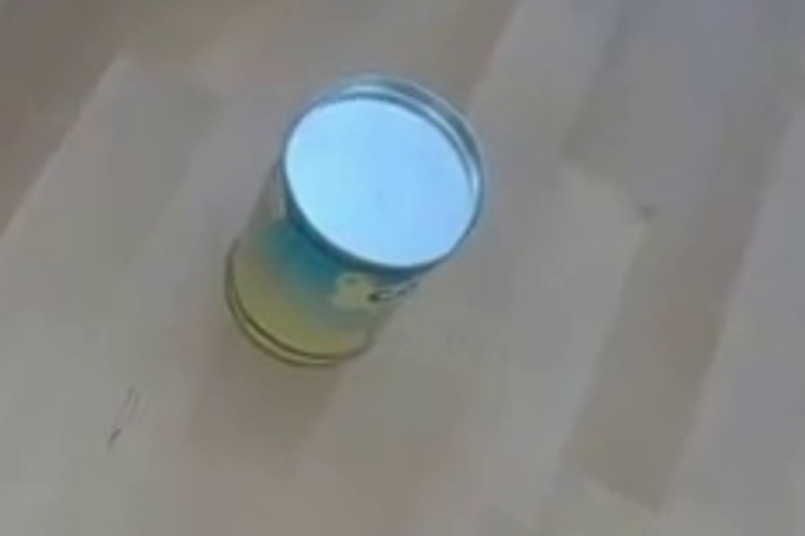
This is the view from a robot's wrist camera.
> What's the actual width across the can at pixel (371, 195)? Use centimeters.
Something like 5.8 cm.
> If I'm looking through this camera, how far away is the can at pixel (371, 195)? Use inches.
It's 14.1 in away.
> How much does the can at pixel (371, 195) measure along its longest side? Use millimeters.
Best guess, 112 mm.
